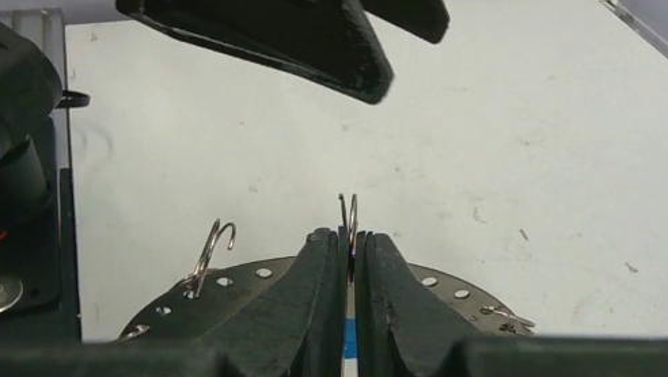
- Estimate, in the real 3D scene, the distance from pixel (83, 289) to pixel (88, 183). Tell me briefly.
- Straight-line distance, pixel (83, 289) to pixel (88, 183): 10.4 centimetres.
- Depth estimate for pixel (83, 289), please. Answer in a sentence.
- The camera depth at pixel (83, 289) is 41.7 centimetres.
- Pick the nearer of pixel (458, 224) and pixel (488, 50). Answer in a sentence.
- In the depth comparison of pixel (458, 224) and pixel (488, 50), the closer one is pixel (458, 224).
- In three-dimensional space, how far apart are pixel (447, 339) and pixel (83, 101)? Answer in a sentence.
- Going straight from pixel (447, 339) to pixel (83, 101) covers 46.9 centimetres.
- quick q: pixel (417, 160) farther from cam than pixel (447, 339)?
- Yes.
- What is the distance between the camera and pixel (88, 183)? Answer in a sentence.
- Relative to the camera, pixel (88, 183) sits at a depth of 48.6 centimetres.
- I want to know how far pixel (83, 101) is from the camera. Answer in a sentence.
- From the lens, pixel (83, 101) is about 48.5 centimetres away.
